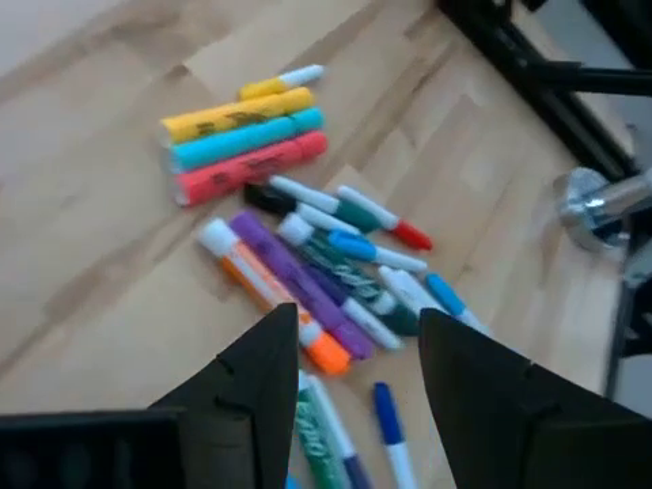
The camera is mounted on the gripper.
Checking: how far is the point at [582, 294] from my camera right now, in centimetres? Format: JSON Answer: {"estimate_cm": 44.3}
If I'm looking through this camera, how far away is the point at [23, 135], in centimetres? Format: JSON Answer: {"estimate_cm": 23.6}
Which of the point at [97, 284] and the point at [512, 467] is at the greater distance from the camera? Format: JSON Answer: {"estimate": "point at [97, 284]"}
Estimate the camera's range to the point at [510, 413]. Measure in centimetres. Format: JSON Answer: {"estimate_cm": 6.5}
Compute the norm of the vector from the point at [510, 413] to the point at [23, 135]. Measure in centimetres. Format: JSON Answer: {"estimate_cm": 27.0}
